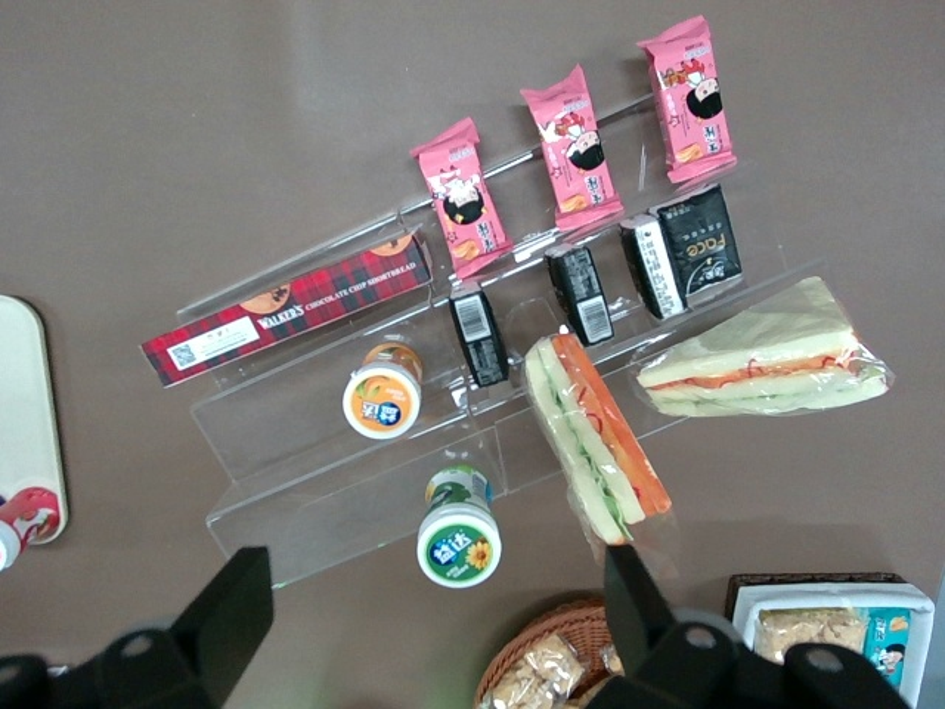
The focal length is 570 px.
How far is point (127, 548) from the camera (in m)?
0.62
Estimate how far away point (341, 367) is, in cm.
55.2
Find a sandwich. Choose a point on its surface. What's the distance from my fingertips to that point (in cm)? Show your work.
Where the fingertips would meet: pixel (443, 550), depth ≈ 15.5 cm
Sandwich: pixel (789, 355), depth ≈ 34.4 cm
Ahead = object depth - fingertip depth = 34.4 - 15.5 = 18.9 cm
Right of the fingertips ≈ 19.8 cm
Down from the fingertips ≈ -5.3 cm
Straight-line distance = sqrt(ahead^2 + right^2 + down^2) = sqrt(18.9^2 + 19.8^2 + (-5.3)^2) = 27.9 cm
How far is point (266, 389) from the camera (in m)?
0.56
